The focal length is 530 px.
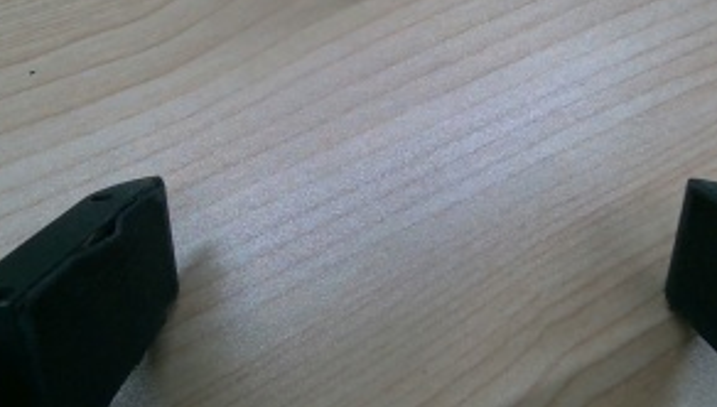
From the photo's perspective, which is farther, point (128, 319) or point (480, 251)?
point (480, 251)

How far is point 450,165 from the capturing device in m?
0.109

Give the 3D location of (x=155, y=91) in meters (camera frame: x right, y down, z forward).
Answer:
(-0.045, -0.025, 0.117)

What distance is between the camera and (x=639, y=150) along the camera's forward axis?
110mm

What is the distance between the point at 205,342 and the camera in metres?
0.096

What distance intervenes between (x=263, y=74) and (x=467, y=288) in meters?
0.064

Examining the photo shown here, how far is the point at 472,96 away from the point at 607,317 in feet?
0.170

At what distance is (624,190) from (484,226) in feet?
0.099

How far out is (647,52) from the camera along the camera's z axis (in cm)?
12.0

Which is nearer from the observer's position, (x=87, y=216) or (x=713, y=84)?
(x=87, y=216)

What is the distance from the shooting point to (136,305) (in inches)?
3.03

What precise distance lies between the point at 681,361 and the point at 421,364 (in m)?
0.045

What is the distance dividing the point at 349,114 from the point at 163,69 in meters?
0.044

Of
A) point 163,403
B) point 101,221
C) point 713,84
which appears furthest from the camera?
point 713,84

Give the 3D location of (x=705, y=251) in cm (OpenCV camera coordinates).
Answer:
(5.1, 0.7, 7.7)

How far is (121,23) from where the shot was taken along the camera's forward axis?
4.94 inches

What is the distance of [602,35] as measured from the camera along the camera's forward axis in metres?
0.122

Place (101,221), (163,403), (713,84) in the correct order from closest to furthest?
(101,221)
(163,403)
(713,84)

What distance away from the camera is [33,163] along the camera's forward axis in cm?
11.1

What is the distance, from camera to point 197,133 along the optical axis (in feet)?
0.371

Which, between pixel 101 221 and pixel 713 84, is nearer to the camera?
pixel 101 221

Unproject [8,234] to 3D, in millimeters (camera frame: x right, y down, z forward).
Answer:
(-68, 6, 105)

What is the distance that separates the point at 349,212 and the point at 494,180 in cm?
3.0
